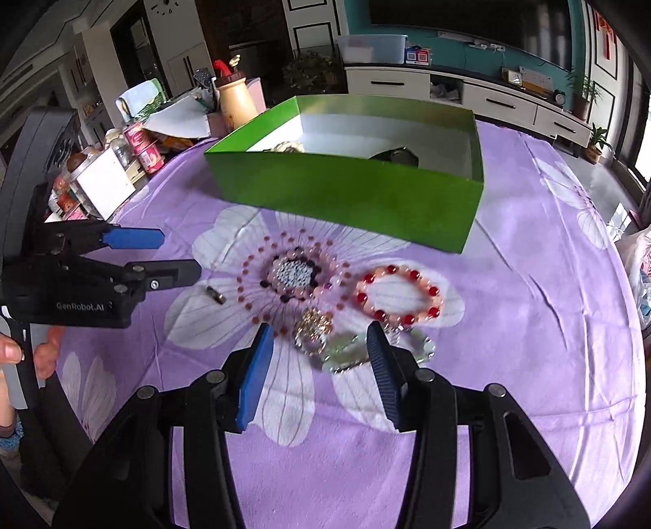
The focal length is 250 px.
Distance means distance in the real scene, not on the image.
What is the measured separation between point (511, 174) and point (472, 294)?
0.228 meters

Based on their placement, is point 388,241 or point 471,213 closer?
point 471,213

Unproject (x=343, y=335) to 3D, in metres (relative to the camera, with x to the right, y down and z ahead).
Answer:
(0.015, 0.048, 0.166)

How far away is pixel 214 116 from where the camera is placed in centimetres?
42.5

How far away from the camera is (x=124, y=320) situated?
8.8cm

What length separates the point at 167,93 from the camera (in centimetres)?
212.7

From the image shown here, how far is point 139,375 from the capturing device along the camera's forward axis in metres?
0.159

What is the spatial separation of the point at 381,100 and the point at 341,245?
0.234 meters

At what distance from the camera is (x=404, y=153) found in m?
0.255

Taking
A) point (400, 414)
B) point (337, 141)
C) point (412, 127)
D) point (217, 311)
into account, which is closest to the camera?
point (400, 414)

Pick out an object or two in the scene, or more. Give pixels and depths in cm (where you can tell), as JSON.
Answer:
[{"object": "red-and-pink bead bracelet", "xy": [399, 295]}, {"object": "pink-and-dark bead bracelet", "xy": [296, 272]}, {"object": "cream bottle-shaped holder", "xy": [237, 100], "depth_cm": 38.3}, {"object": "green box", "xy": [346, 191], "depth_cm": 19.9}]

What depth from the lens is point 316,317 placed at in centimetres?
16.3

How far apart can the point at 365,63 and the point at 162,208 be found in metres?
1.728

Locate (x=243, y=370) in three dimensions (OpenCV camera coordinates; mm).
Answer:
(-28, 38, 83)

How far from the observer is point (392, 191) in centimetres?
17.7

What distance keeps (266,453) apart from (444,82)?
6.657 ft

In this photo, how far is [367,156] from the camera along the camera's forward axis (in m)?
0.309
